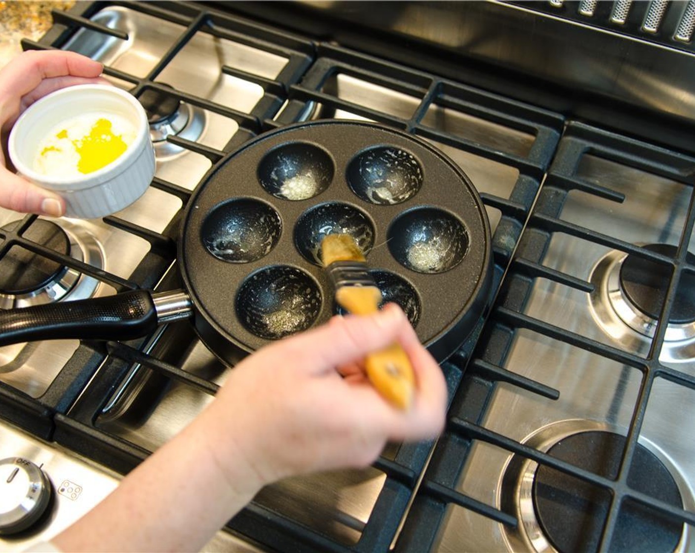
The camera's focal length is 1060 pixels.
Prompt: I'd like to know the width of the white ceramic ramekin at pixel 98,181.
(A) 10 centimeters (B) 14 centimeters
Response: (A)

Prompt: Depth of the pastry brush at pixel 367,302 from the viewer?
(A) 174 centimeters (B) 106 centimeters (C) 64 centimeters
Response: (C)

Prompt: Can you tell me which is farther away, the white ceramic ramekin at pixel 98,181 or the burner cap at pixel 160,105?
(A) the burner cap (B) the white ceramic ramekin
Response: (A)

